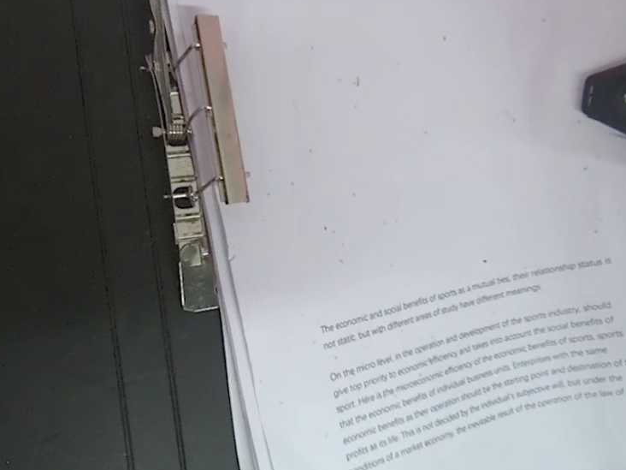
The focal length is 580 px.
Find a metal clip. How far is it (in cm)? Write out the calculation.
Location: (220, 106)
Edges: (206, 13), (237, 202)
Span in the image = √((237 − 206)² + (202 − 13)²) = 192 px
Physical span ≈ 7.0 cm
Distance = focal length × physical span / span in the image = 580 × 7.0 / 192 = 21.1 cm
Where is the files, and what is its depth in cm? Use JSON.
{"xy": [408, 98], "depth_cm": 26.8}
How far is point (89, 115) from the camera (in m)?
0.223
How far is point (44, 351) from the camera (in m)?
0.213
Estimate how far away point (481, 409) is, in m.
0.268
